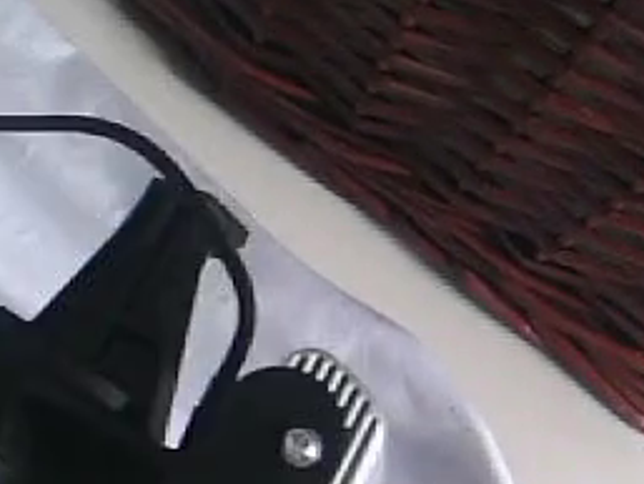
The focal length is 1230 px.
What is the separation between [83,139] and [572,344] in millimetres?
185

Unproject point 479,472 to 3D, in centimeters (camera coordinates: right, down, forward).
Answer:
(5.4, 7.9, 41.8)

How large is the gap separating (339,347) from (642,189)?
0.120m

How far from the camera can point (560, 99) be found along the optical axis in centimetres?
35.0

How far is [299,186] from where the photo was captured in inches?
17.76

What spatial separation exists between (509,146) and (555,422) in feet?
0.383

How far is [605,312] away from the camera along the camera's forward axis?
41.9 cm

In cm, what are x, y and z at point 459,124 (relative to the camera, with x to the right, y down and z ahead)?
(4.3, -3.7, 38.8)

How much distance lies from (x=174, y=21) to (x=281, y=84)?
0.047 m

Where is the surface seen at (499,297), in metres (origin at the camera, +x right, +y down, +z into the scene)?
(0.064, 0.020, 0.440)

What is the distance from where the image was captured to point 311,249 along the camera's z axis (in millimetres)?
443

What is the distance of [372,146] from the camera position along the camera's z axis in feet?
1.392

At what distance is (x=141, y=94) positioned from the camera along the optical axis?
1.469 ft

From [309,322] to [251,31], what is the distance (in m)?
0.100

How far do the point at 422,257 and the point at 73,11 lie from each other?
15.4cm

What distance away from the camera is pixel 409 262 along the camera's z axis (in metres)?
0.453

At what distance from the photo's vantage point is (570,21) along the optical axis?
1.074 feet

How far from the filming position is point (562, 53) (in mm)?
337
